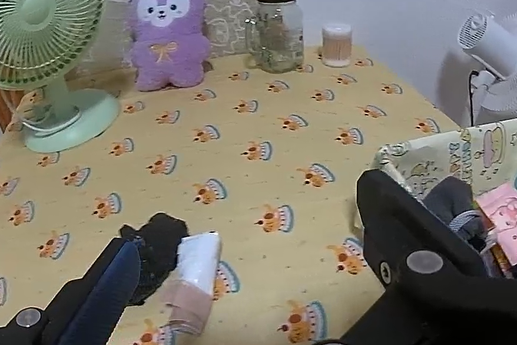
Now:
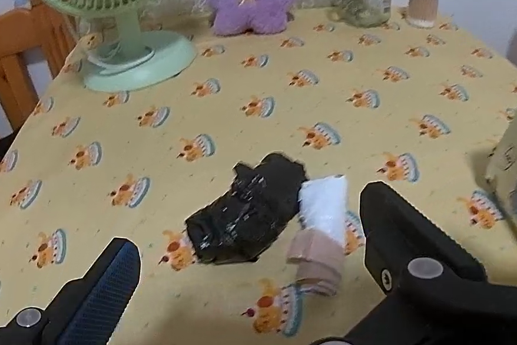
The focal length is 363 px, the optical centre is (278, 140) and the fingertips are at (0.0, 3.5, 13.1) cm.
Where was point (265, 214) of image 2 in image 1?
[145, 267]
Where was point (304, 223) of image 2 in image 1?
[178, 274]
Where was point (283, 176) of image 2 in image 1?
[164, 234]
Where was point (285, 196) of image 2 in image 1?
[164, 251]
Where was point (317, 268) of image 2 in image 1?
[182, 312]
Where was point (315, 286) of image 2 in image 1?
[181, 327]
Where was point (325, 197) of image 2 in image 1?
[196, 253]
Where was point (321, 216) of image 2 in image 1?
[190, 269]
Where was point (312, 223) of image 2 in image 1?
[182, 275]
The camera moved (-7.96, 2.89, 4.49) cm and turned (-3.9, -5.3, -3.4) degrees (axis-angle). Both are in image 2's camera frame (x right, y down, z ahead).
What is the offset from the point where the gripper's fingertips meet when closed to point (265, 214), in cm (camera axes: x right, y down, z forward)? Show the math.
In image 1: (145, 267)
Lens distortion: too large to triangulate
Depth by eye ~ 23.8 cm
Right of the camera = (x - centre x) * depth / focal length = (265 - 278) * 23.8 / 363 = -0.9 cm
Down from the camera = (y - centre y) * depth / focal length = (214 - 140) * 23.8 / 363 = 4.9 cm
From the fingertips = (right, down, depth) - fingertips = (-0.9, 4.9, 23.8) - (0.0, 3.5, 13.1) = (-0.9, 1.4, 10.7) cm
Is that point where the fingertips would close? no
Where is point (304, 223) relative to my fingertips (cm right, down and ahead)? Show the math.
In image 1: (178, 274)
Lens distortion: too large to triangulate
Depth by eye ~ 24.5 cm
Right of the camera = (x - centre x) * depth / focal length = (304 - 278) * 24.5 / 363 = 1.8 cm
Down from the camera = (y - centre y) * depth / focal length = (223 - 140) * 24.5 / 363 = 5.6 cm
From the fingertips = (right, down, depth) - fingertips = (1.8, 5.6, 24.5) - (0.0, 3.5, 13.1) = (1.8, 2.1, 11.4) cm
Is that point where the fingertips would close? no
